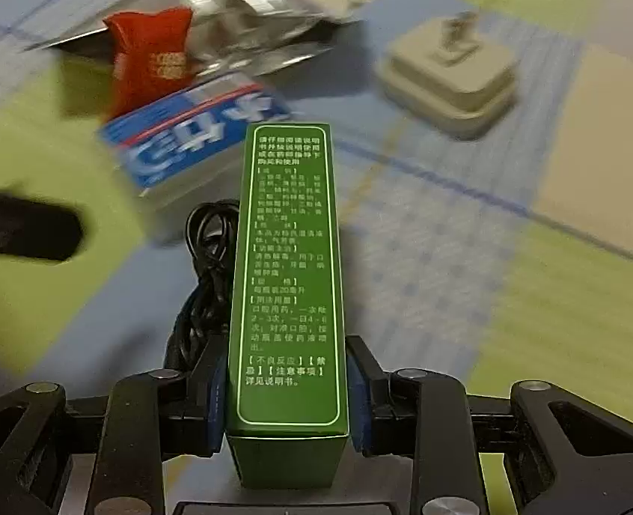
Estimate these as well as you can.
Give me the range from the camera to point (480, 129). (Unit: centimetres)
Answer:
27.5 centimetres
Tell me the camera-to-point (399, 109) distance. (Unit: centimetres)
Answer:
28.2 centimetres
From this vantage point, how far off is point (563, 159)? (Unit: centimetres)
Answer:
26.6 centimetres
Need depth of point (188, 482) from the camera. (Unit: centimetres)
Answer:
17.0 centimetres
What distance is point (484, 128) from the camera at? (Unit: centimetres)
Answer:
27.6 centimetres
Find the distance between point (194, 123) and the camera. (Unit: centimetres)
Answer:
23.3 centimetres
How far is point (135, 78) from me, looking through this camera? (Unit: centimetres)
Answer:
24.7 centimetres
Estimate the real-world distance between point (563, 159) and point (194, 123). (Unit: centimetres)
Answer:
18.3 centimetres
